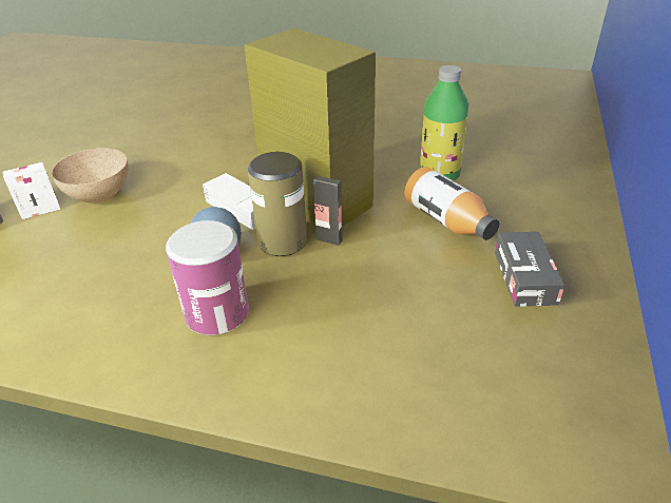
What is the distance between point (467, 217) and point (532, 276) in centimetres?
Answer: 12.2
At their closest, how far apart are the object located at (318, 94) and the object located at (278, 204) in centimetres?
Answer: 2.6
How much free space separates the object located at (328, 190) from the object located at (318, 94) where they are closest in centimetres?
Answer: 1.0
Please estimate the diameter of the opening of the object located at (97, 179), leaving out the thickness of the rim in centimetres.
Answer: 10.4
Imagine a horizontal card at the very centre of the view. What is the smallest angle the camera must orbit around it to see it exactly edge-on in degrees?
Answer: 39
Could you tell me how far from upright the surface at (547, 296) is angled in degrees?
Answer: 0
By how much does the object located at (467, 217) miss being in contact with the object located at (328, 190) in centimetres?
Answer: 11.5
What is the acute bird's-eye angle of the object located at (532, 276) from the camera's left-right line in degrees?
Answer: 89
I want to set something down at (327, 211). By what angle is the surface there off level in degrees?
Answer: 90
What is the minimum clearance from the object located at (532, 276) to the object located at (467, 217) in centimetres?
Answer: 1.3
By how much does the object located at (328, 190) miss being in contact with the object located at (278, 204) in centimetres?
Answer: 1.3
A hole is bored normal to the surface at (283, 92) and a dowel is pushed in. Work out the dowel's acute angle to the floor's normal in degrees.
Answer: 90
